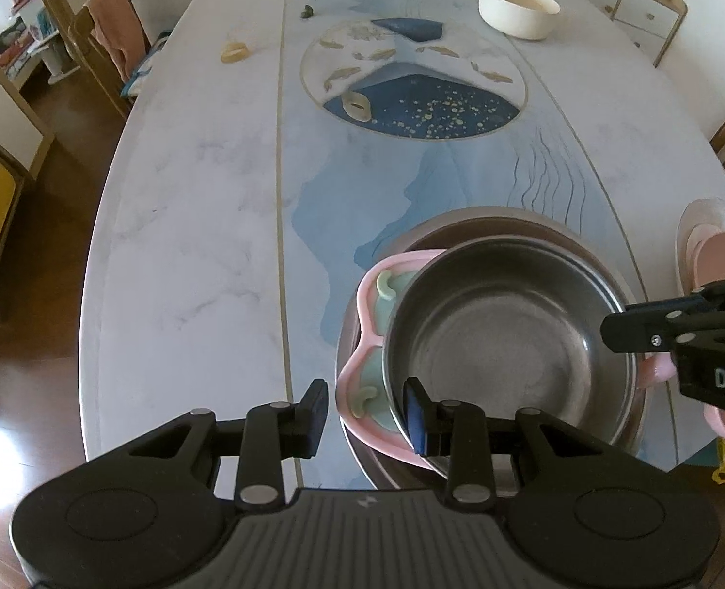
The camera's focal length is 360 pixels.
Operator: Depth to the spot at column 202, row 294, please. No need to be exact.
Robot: 25 cm
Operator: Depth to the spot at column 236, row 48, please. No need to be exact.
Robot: 34 cm
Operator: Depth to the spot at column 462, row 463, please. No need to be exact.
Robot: 7 cm
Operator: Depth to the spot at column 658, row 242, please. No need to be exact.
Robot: 26 cm
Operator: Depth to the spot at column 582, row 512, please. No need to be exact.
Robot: 5 cm
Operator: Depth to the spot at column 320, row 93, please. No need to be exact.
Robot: 32 cm
